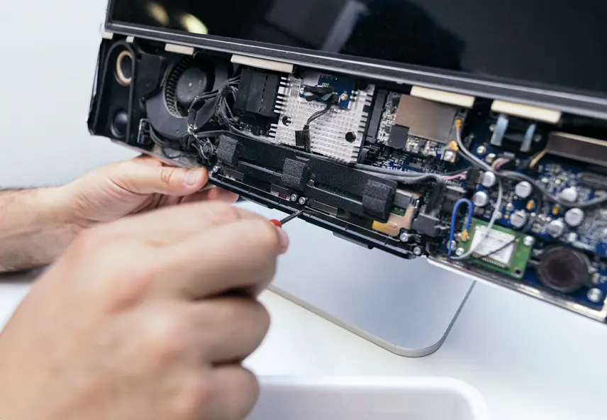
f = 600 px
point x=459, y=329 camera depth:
43 cm
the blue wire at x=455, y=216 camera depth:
34 cm
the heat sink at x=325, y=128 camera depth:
39 cm
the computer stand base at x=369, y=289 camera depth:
46 cm
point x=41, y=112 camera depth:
63 cm
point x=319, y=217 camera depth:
39 cm
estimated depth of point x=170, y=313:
25 cm
